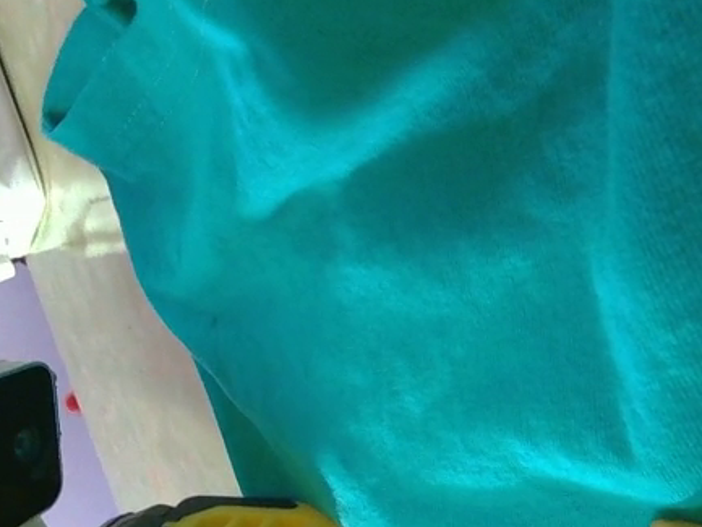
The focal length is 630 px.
the point at <535, 438> depth (from camera)	0.10 metres
the point at <54, 42> camera distance	0.31 metres
camera depth of the point at <454, 38>	0.09 metres
